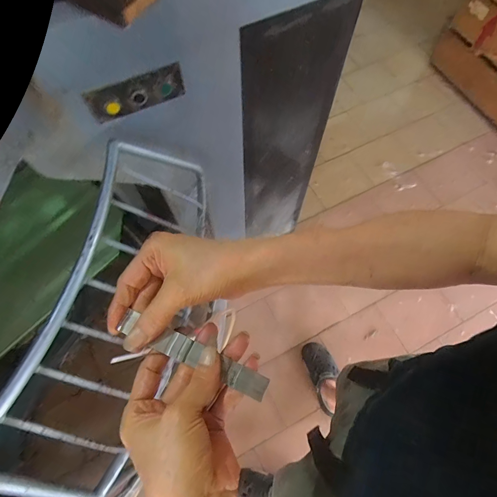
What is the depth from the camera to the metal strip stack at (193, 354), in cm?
28.8
